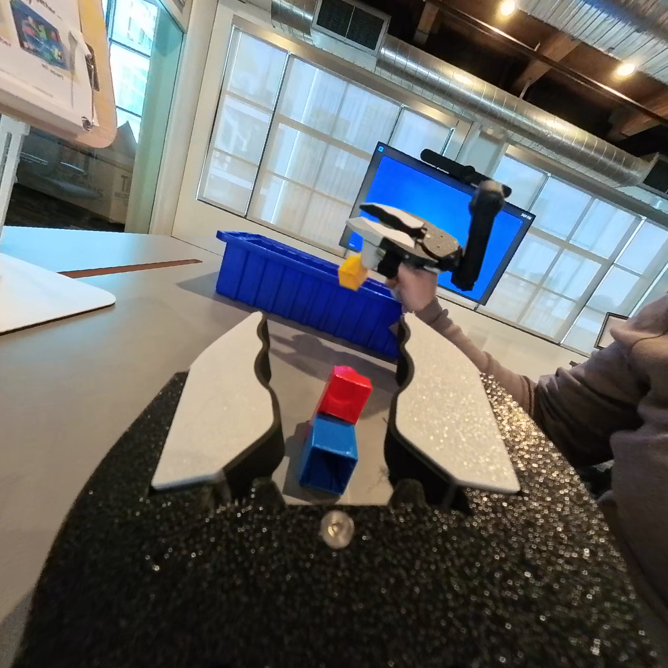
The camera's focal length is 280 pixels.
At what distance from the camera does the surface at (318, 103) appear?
Approximately 3651mm.
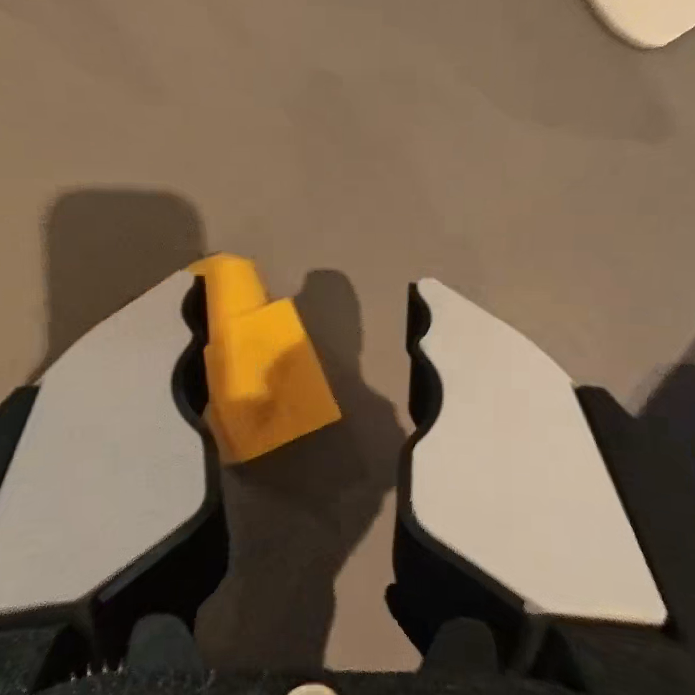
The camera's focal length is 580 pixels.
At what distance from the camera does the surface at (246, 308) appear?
Approximately 162mm.
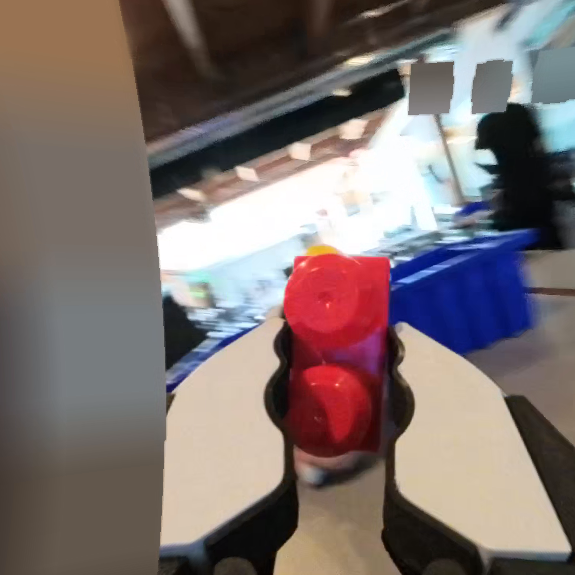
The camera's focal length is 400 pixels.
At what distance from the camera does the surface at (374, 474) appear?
Approximately 263mm.
